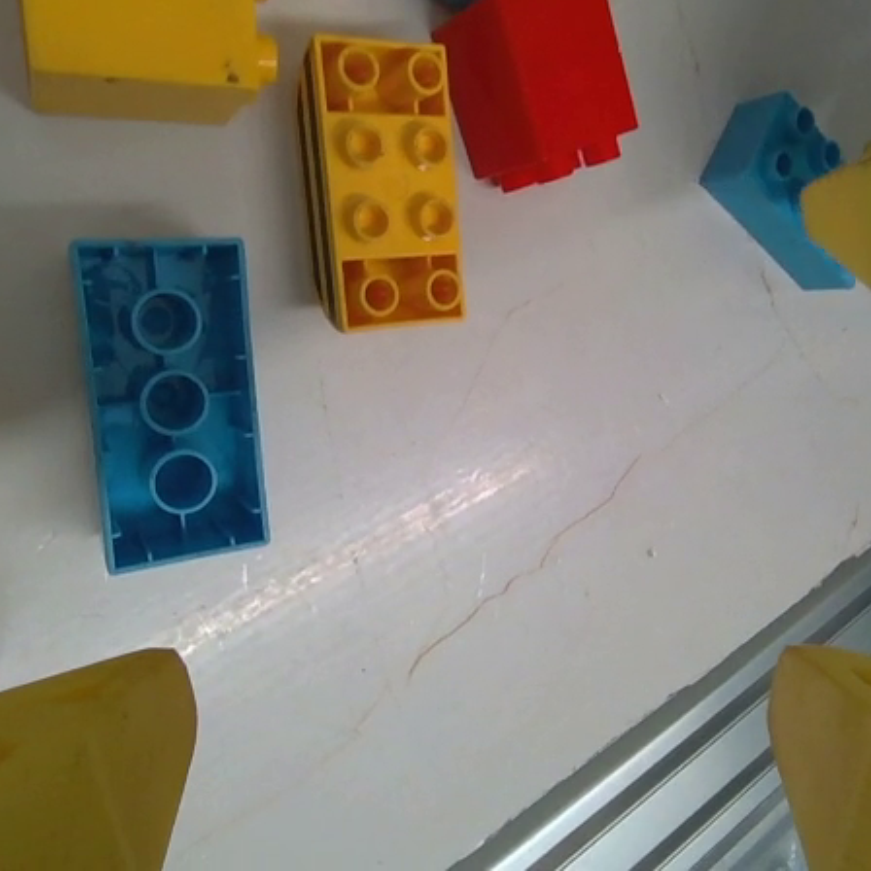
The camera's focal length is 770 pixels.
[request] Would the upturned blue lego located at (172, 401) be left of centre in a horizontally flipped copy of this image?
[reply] No
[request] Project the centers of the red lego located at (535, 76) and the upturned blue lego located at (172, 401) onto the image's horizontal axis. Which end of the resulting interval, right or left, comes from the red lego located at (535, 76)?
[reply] Right
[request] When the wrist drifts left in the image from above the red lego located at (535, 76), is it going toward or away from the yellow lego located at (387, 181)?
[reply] Toward
